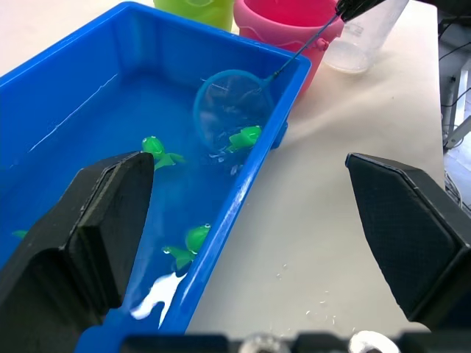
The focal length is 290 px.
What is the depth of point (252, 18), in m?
0.263
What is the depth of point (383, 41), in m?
0.360
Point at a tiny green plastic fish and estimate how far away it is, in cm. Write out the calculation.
Location: (246, 135)
Opposite edges: (242, 128), (246, 146)
Size in the image = sqrt((246 - 242)^2 + (146 - 128)^2) = 18 px
Physical size ≈ 1.6 cm
Distance from the camera = focal length * physical size / size in the image = 290 * 1.6 / 18 = 25.8 cm
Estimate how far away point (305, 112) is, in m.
0.335
